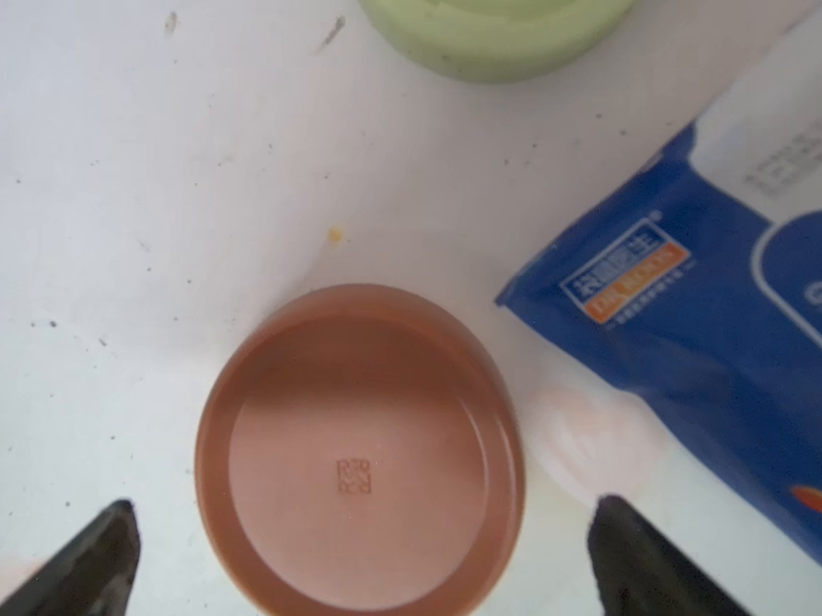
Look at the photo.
To centre the blue gauze bandage pack @ column 807, row 353 in the shot, which way should the camera pan, left or right?
Options: right | left
right

A scanner reads this picture one horizontal line at a time, beginning with the top line. Which of the brown lid @ column 358, row 450 or the blue gauze bandage pack @ column 807, row 353 does it reach first?
Options: the blue gauze bandage pack | the brown lid
the blue gauze bandage pack

Reading the image line by line, starting at the top like a page of text, which of the brown lid @ column 358, row 450 or the blue gauze bandage pack @ column 807, row 353 comes later?
Options: the blue gauze bandage pack | the brown lid
the brown lid

In a mirror-image copy of this photo, is the blue gauze bandage pack @ column 807, row 353 to the left or right of the brown lid @ column 358, row 450?
Options: right | left
left

